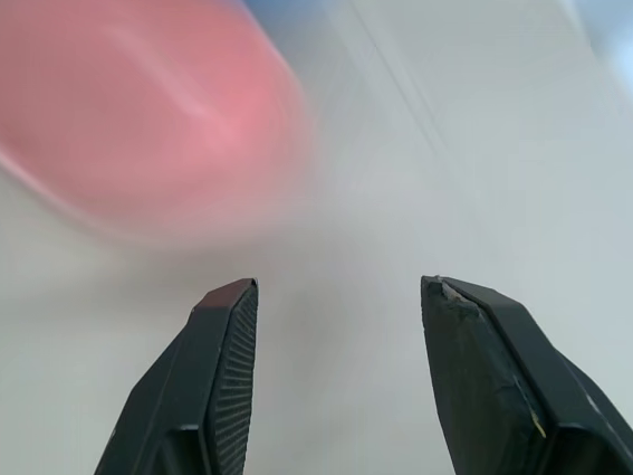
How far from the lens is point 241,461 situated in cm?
7.4

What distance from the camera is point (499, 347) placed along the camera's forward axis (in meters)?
0.067

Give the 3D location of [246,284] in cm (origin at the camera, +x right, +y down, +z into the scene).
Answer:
(-1.5, 1.0, 9.2)

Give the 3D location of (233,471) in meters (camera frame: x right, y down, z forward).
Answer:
(-0.013, 0.037, 0.069)

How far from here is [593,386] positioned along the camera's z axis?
0.204 feet

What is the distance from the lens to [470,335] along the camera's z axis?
0.070 metres

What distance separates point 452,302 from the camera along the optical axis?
82mm

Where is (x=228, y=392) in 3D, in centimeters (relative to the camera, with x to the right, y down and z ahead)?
(-1.3, 2.3, 6.6)

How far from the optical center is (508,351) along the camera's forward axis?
0.066 metres

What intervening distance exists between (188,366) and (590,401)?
0.056 meters

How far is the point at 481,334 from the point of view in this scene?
6.8 cm

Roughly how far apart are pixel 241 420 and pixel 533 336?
49 millimetres

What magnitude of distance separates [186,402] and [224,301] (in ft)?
0.076

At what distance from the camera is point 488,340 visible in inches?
2.65

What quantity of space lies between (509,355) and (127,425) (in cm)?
5.5

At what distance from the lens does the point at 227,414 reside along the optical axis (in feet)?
0.214

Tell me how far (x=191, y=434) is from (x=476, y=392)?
1.69 inches

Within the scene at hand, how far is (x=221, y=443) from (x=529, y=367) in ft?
0.149
